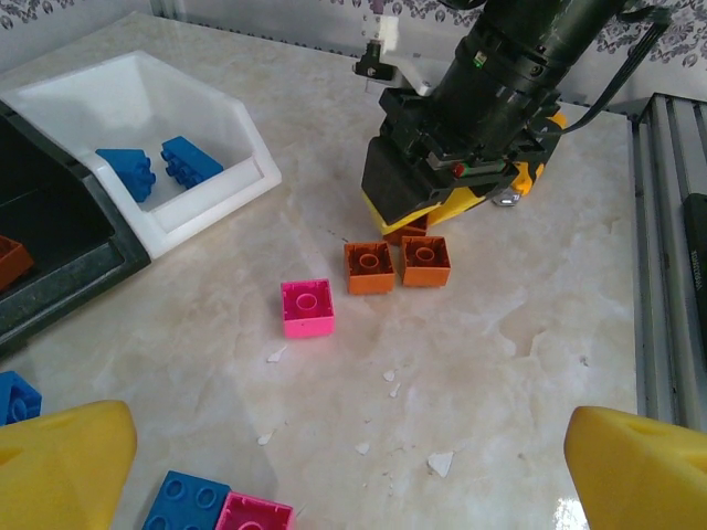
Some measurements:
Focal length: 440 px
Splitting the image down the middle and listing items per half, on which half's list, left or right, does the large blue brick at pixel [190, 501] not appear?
right
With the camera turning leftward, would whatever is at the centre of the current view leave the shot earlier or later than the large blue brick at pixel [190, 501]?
earlier
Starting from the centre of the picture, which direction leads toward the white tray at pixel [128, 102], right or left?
left
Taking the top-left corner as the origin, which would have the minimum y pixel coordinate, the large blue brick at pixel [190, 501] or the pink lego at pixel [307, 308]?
the pink lego
